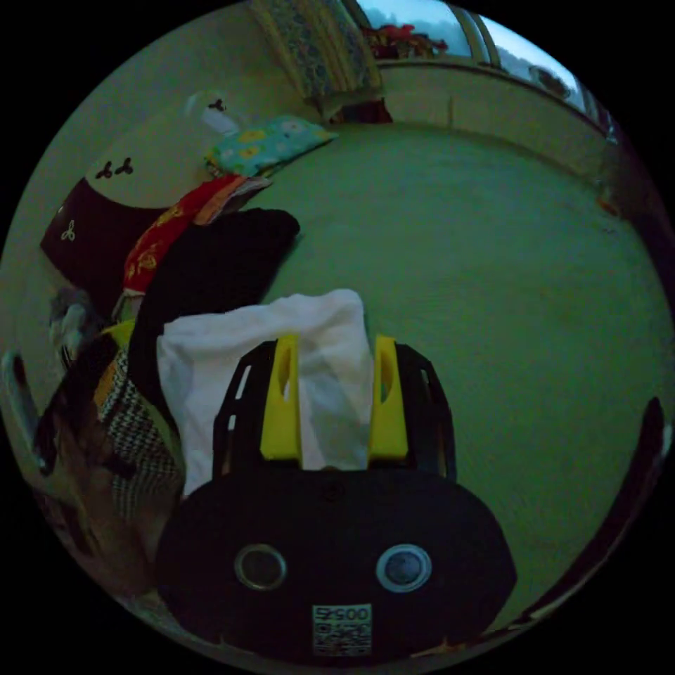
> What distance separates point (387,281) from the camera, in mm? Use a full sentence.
The camera sees point (387,281) at a depth of 254 millimeters.
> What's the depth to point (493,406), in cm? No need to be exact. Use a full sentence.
Measured from the camera, point (493,406) is 16 centimeters away.
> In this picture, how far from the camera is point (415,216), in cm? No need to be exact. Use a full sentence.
Measured from the camera, point (415,216) is 30 centimeters away.
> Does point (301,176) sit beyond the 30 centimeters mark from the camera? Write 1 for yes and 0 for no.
1
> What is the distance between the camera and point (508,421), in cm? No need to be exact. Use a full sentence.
From the viewpoint of this photo, point (508,421) is 15 centimeters away.
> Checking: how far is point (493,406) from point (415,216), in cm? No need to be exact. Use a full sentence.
From point (493,406) to point (415,216) it is 32 centimeters.
